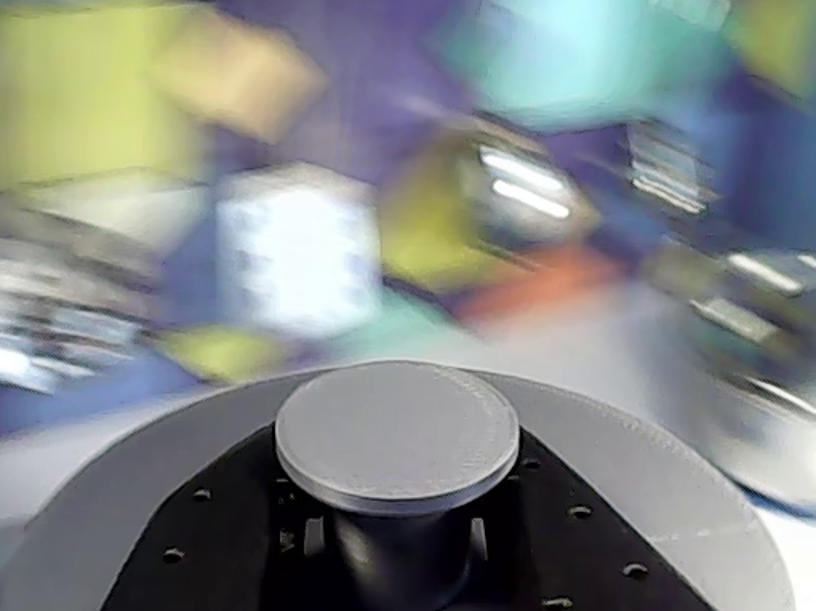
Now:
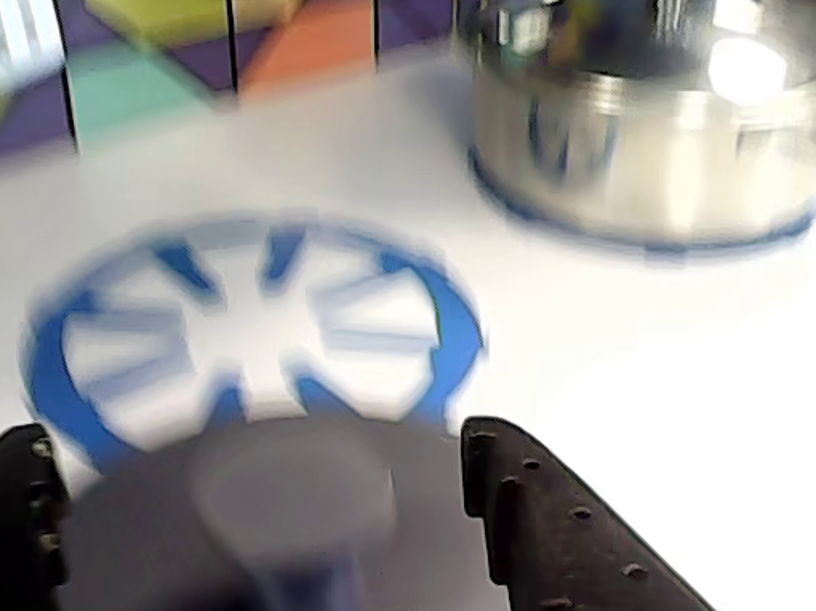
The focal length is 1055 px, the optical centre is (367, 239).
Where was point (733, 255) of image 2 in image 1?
out of view
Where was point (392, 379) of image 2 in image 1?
out of view
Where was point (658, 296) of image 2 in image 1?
out of view
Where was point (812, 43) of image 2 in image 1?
out of view
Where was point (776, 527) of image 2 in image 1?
out of view
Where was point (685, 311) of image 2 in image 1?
out of view
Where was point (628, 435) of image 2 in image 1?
out of view
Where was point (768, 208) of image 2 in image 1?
out of view
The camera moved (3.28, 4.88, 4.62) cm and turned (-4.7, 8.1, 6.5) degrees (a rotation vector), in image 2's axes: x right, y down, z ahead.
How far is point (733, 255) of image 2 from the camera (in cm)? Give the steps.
In image 1: out of view, so can't triangulate
Depth ≈ 25.0 cm
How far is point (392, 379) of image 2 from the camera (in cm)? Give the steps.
In image 1: out of view, so can't triangulate
Depth ≈ 20.6 cm
